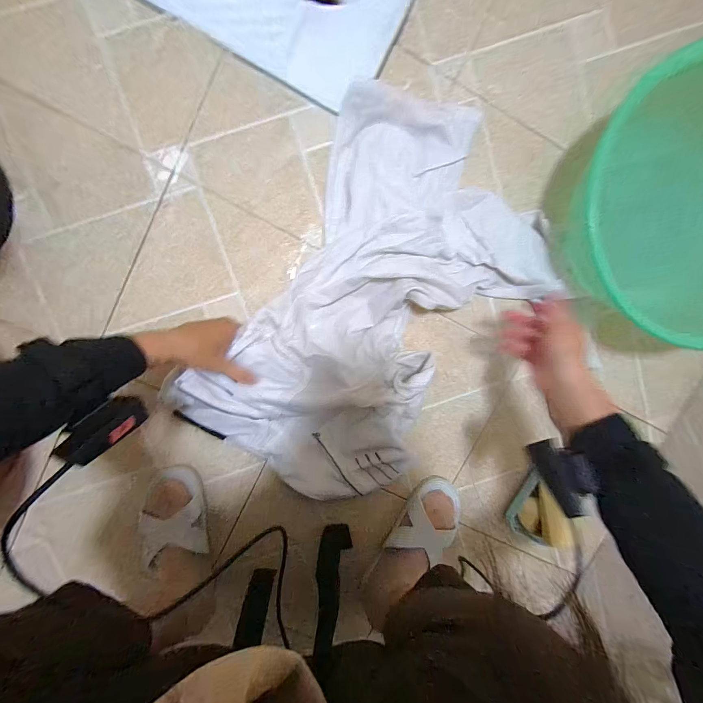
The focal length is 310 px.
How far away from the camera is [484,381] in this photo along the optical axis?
19.79 inches

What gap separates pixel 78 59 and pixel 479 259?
60.5 cm

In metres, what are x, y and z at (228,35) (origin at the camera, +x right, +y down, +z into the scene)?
(-0.164, -0.424, 0.413)

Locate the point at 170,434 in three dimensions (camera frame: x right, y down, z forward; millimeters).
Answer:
(-278, 128, 474)

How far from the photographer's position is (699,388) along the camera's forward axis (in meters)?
0.50

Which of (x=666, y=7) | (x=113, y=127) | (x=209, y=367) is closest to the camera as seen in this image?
(x=209, y=367)

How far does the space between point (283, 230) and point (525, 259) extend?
36.0 centimetres

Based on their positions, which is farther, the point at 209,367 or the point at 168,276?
the point at 168,276

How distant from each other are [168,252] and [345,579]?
22.85 inches

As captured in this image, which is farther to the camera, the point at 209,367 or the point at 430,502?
the point at 430,502

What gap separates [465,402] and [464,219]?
282 millimetres

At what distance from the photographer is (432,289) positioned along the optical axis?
430 mm

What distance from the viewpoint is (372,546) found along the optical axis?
1.704 ft

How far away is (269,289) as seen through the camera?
0.46 metres

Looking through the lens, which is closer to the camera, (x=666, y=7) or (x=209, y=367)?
(x=209, y=367)

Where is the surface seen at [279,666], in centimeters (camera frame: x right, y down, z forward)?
(-3.3, 14.6, 14.3)

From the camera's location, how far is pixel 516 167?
45.4cm

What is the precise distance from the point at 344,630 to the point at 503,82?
2.748 feet

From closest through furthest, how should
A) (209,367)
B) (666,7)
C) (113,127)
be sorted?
(209,367) → (113,127) → (666,7)

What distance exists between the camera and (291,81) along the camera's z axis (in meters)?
0.42

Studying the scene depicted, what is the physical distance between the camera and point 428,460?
509 millimetres

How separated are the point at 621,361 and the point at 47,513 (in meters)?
0.94

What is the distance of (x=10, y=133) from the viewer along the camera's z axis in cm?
41.1
